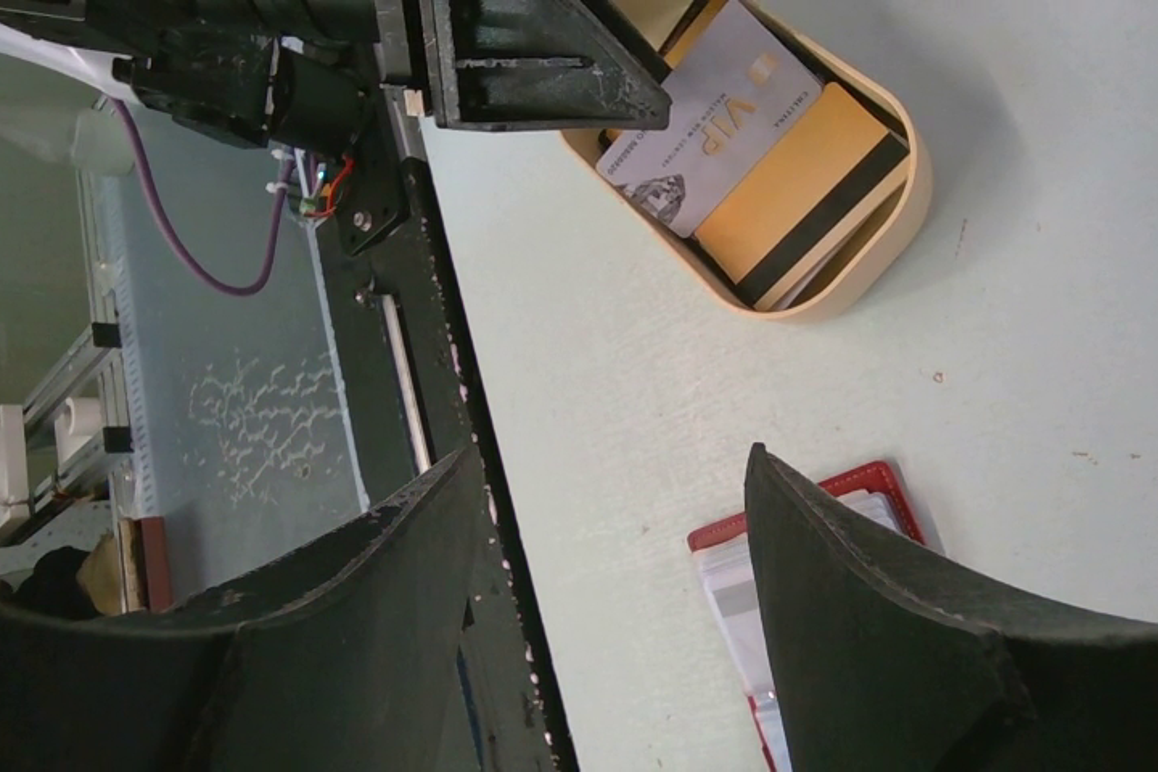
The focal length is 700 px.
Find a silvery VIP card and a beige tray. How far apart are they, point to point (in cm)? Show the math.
Silvery VIP card: pixel (742, 89), depth ≈ 29.7 cm
Beige tray: pixel (885, 234), depth ≈ 25.5 cm
Offset in the image plane ≈ 8.5 cm
Depth offset = 29.7 - 25.5 = 4.2 cm
Straight-line distance = √(offset in the image plane² + depth offset²) = √(8.5² + 4.2²) = 9.5 cm
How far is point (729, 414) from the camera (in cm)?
33.7
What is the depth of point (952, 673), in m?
0.058
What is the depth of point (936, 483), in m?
0.282
